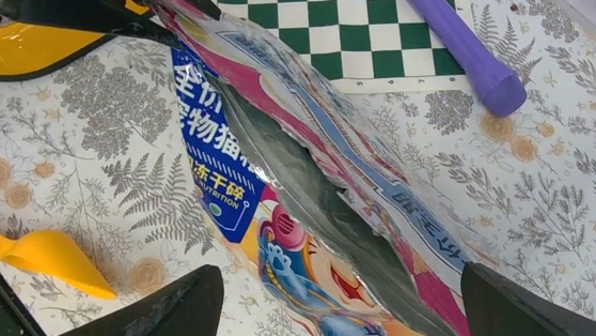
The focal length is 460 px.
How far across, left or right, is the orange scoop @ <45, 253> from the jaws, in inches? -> 11.3 inches left
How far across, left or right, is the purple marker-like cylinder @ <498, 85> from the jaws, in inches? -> 6.7 inches right
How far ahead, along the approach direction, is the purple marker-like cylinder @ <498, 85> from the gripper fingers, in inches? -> 13.9 inches
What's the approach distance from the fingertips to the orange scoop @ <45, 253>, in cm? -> 17.4 centimetres
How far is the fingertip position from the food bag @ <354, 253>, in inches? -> 2.5 inches
